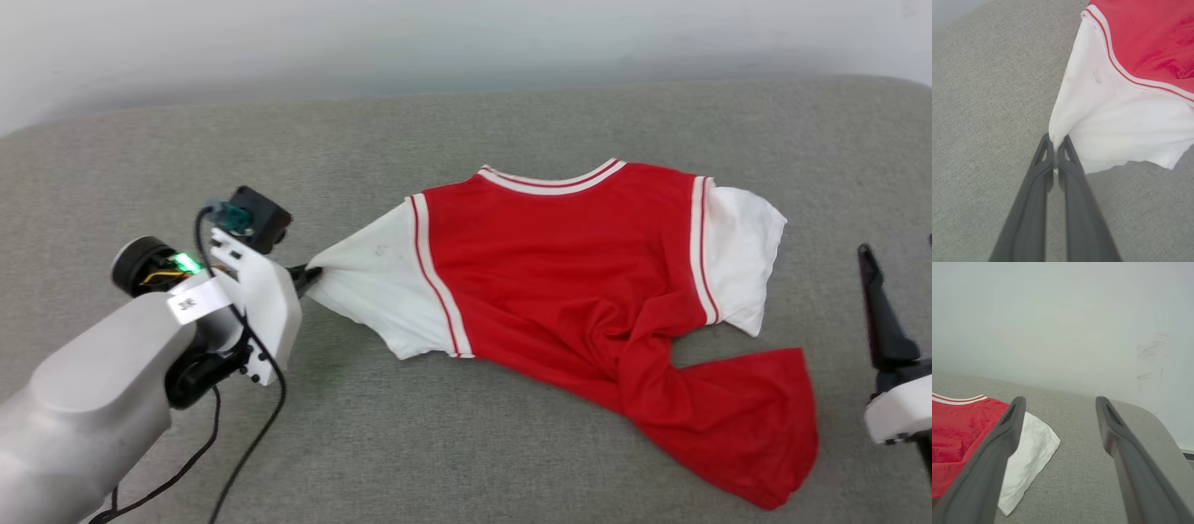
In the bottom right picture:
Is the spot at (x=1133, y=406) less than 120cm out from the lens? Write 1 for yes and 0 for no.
1
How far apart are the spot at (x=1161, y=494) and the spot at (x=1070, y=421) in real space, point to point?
Somewhere around 31.0cm.
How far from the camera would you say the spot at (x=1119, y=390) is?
It's 63.8cm away.
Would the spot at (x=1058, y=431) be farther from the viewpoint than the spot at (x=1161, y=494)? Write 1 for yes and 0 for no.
1
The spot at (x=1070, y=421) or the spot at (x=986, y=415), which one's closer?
The spot at (x=986, y=415) is closer to the camera.
